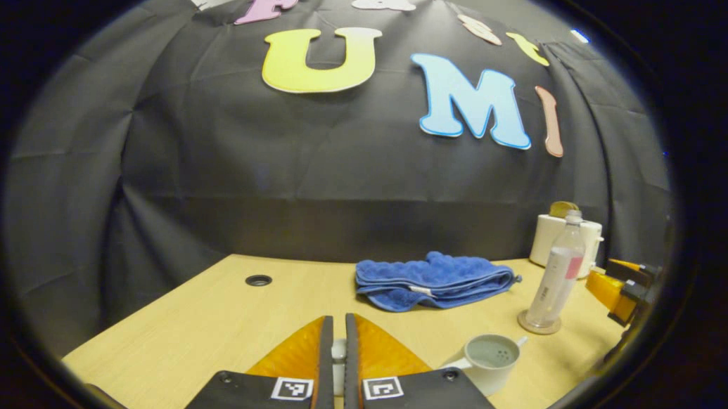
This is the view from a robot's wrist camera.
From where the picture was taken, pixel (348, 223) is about 58 cm away.
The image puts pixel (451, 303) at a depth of 37 cm.
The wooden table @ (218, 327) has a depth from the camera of 24 cm.
